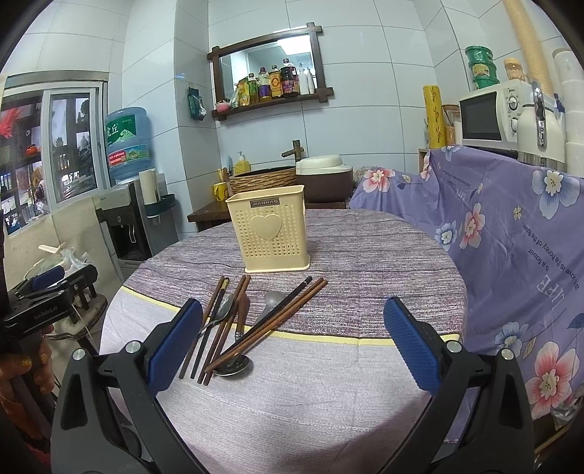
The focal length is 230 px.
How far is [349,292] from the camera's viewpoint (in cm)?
34.8

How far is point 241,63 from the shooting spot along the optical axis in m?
1.148

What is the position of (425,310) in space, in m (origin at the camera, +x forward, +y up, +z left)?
(0.272, -0.109, -0.192)

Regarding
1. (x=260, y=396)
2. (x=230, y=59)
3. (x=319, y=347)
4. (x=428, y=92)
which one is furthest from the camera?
(x=230, y=59)

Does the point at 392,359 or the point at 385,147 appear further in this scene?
the point at 385,147

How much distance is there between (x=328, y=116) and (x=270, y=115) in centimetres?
36.1

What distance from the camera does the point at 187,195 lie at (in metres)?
1.121

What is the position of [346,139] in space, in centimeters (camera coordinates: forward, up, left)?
(123.5, 57.5, -32.1)

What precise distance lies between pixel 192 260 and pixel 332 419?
0.505m

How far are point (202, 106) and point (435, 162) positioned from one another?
131.7cm

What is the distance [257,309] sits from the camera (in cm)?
34.3

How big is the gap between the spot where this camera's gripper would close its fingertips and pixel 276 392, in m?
0.150

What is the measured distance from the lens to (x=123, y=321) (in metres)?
0.318

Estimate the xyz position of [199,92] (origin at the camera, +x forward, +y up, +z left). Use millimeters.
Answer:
(1113, 898, 583)

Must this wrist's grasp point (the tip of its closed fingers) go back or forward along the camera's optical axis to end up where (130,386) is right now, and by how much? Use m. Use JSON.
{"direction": "back", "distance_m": 0.087}

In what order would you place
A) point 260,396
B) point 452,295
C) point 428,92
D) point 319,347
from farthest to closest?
point 428,92 → point 452,295 → point 319,347 → point 260,396

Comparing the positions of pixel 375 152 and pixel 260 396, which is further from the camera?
pixel 375 152

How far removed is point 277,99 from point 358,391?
1350 millimetres

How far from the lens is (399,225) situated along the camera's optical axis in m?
0.554

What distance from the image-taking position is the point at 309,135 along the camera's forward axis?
126.8 centimetres

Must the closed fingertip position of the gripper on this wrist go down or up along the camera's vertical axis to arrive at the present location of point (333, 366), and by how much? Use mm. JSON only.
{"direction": "down", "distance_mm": 114}

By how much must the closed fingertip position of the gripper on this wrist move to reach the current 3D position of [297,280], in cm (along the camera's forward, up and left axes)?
(27.8, -4.6, -0.8)

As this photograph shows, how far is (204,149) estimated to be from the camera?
4.045ft

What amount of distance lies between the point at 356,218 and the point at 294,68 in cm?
99.9

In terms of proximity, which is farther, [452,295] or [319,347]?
[452,295]

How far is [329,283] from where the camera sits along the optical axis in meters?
0.383

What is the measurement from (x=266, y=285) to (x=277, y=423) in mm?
260
